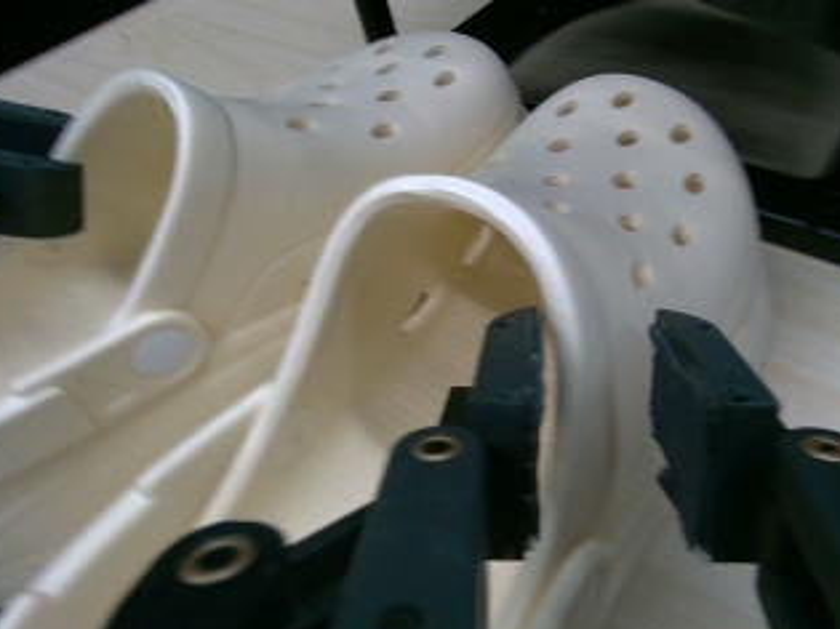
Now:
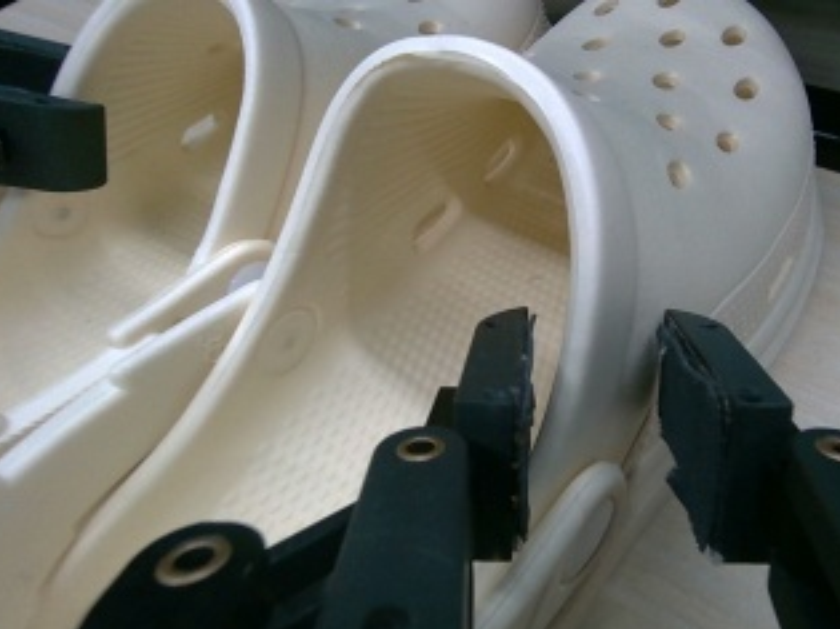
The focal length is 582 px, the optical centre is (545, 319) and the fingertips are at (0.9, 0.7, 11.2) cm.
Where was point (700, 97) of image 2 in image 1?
[655, 194]
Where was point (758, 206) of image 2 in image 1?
[709, 298]
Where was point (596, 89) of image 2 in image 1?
[564, 196]
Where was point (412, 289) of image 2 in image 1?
[403, 374]
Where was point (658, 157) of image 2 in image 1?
[623, 262]
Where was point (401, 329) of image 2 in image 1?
[395, 413]
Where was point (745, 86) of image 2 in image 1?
[694, 181]
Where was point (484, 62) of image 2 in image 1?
[469, 200]
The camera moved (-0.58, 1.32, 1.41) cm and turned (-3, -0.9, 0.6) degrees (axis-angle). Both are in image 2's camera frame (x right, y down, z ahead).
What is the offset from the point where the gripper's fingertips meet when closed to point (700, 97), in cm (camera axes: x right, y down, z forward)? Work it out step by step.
In image 1: (655, 194)
Lens distortion: small
Without the rotation = (655, 194) rotated by (3, 0.9, -0.6) degrees = (664, 160)
Disparity in y = 160 - 97 = 63 px
Pixels from centre = 160 - 319 = -159 px
Depth = (focal length * move down - pixels from centre * move ahead) / disparity = (582 * 1.32 - (-159) * 1.41) / 63 = (768.24 - (-224.19)) / 63 = 992.43 / 63 = 15.8 cm
Right of the camera = (x - centre x) * depth / focal length = (700 - 545) * 15.8 / 582 = 4.2 cm
Down from the camera = (y - centre y) * depth / focal length = (97 - 319) * 15.8 / 582 = -6.0 cm
From the fingertips = (right, down, depth) - fingertips = (4.2, -6.0, 15.8) - (0.9, 0.7, 11.2) = (3.3, -6.7, 4.6) cm
If I closed now, would that point be between the fingertips? no
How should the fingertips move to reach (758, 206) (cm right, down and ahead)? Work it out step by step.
In image 1: (709, 298)
Lens distortion: small
Without the rotation = (709, 298) rotated by (3, 0.9, -0.6) degrees = (719, 265)
Disparity in y = 265 - 206 = 59 px
Pixels from centre = 265 - 319 = -54 px
Depth = (focal length * move down - pixels from centre * move ahead) / disparity = (582 * 1.32 - (-54) * 1.41) / 59 = (768.24 - (-76.14)) / 59 = 844.38 / 59 = 14.3 cm
Right of the camera = (x - centre x) * depth / focal length = (758 - 545) * 14.3 / 582 = 5.2 cm
Down from the camera = (y - centre y) * depth / focal length = (206 - 319) * 14.3 / 582 = -2.8 cm
From the fingertips = (right, down, depth) - fingertips = (5.2, -2.8, 14.3) - (0.9, 0.7, 11.2) = (4.3, -3.5, 3.1) cm
If I closed now, would that point be between the fingertips? no
